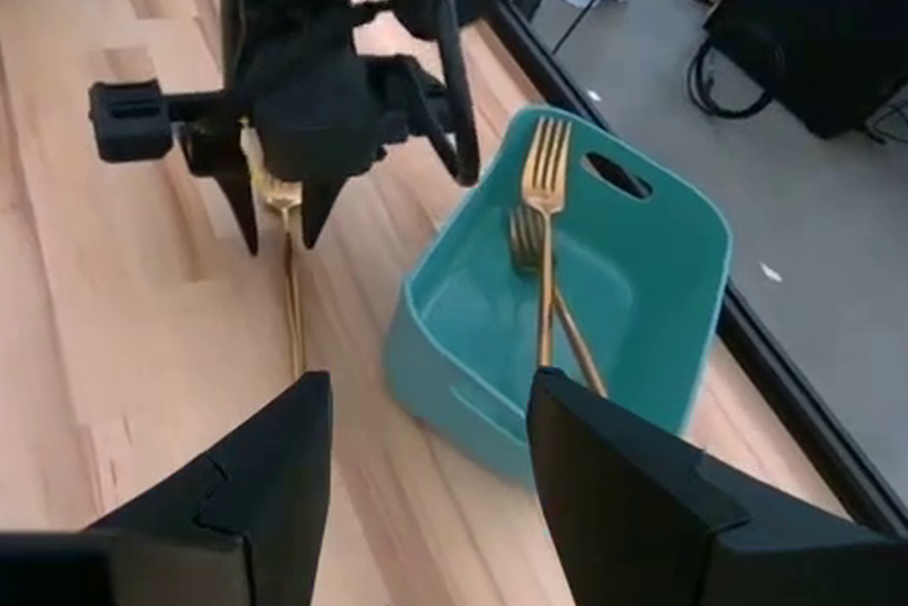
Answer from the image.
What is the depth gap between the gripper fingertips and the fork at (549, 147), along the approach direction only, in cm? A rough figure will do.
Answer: 31 centimetres.
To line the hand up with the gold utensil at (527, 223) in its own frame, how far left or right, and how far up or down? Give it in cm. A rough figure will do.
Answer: 9 centimetres to the right; 6 centimetres down.
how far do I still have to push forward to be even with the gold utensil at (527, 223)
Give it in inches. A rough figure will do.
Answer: 12 inches.
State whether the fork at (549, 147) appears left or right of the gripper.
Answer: Right.
